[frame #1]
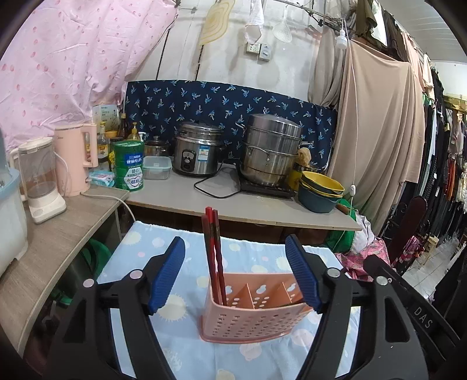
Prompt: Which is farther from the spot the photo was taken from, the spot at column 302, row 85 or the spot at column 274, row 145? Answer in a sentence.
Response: The spot at column 302, row 85 is deeper.

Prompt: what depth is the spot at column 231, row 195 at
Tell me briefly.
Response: Roughly 77.9 cm from the viewpoint.

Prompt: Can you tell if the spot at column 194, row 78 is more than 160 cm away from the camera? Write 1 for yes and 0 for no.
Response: 0

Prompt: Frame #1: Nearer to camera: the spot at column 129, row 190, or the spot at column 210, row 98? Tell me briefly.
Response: The spot at column 129, row 190, it seems.

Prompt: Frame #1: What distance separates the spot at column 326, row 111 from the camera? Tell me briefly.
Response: 103.0 cm.

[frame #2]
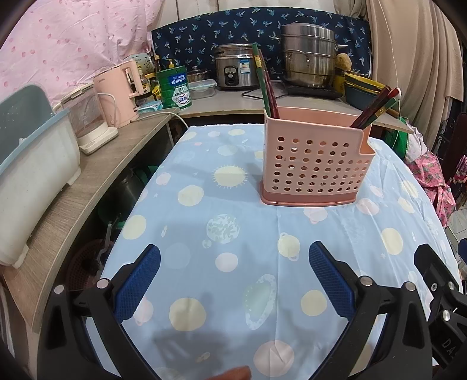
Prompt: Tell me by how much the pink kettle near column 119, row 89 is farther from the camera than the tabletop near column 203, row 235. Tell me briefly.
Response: Roughly 23.4 cm farther from the camera.

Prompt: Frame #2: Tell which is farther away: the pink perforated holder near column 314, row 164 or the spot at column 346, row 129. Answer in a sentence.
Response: The pink perforated holder near column 314, row 164 sits farther back.

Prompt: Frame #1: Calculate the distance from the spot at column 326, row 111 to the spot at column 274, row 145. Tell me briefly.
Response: About 63.4 cm apart.

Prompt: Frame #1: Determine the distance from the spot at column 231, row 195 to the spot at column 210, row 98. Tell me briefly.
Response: approx 63.1 cm

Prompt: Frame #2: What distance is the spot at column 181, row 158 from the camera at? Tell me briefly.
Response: About 41.6 cm.

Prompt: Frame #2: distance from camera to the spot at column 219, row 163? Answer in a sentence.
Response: The spot at column 219, row 163 sits about 39.0 cm away.

